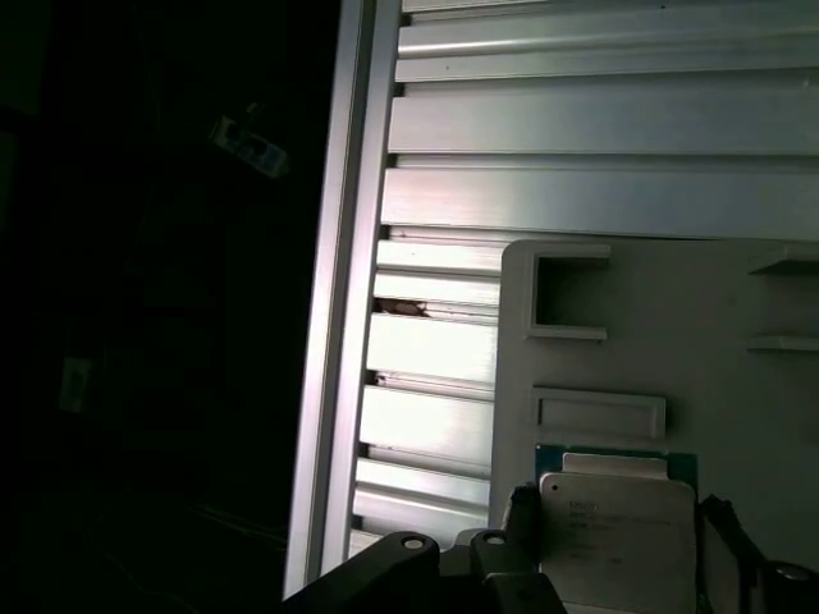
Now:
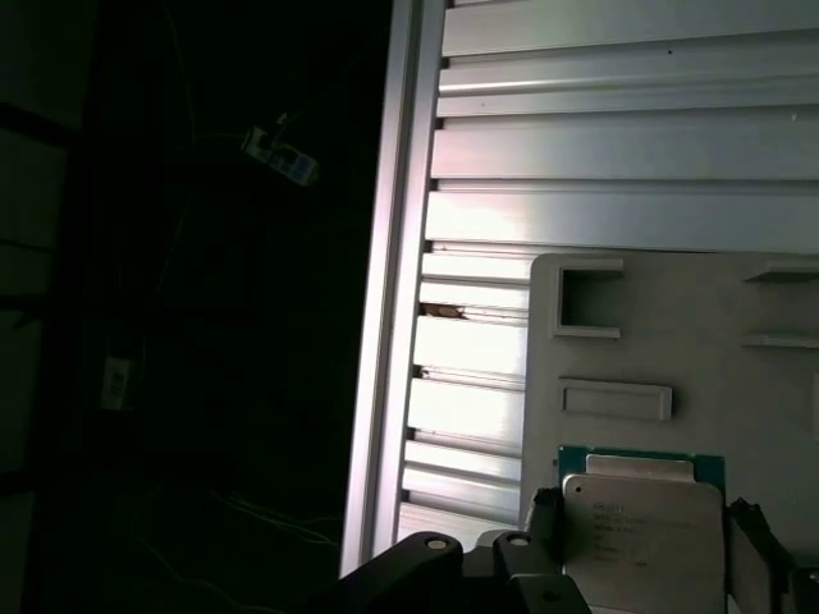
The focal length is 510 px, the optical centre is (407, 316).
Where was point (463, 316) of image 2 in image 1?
[425, 313]
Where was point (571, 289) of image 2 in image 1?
[548, 282]
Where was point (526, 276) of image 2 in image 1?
[497, 267]
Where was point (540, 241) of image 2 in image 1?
[514, 226]
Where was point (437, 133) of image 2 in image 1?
[395, 101]
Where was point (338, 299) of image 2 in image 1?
hidden
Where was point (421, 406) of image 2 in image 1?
[375, 417]
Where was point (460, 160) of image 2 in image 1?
[422, 132]
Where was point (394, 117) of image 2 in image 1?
[347, 82]
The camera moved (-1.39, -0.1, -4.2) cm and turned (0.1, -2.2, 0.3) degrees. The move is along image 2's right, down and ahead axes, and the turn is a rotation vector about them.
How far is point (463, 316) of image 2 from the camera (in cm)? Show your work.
Same point in image 1: (425, 313)
Lens distortion: small
With the camera's turn undone = (425, 313) rotated by (-0.1, 2.2, -0.3) degrees = (445, 314)
Parallax in x = 445 − 463 = -18 px
Pixels from centre = 445 − 407 = 38 px
Depth = (focal length × move right − pixels from centre × move ahead) ÷ parallax = (510 × (-1.39) − 38 × (-4.2)) ÷ (-18) = (-708.9 − (-159.6)) ÷ (-18) = -549.3 ÷ (-18) = 30.5 cm
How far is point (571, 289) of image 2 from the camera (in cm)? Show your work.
Same point in image 1: (548, 282)
Lens distortion: small
With the camera's turn undone = (548, 282) rotated by (-0.1, 2.2, -0.3) degrees = (569, 282)
Parallax in y = 282 − 289 = -7 px, too small to triangulate
Depth ≈ 26.8 cm
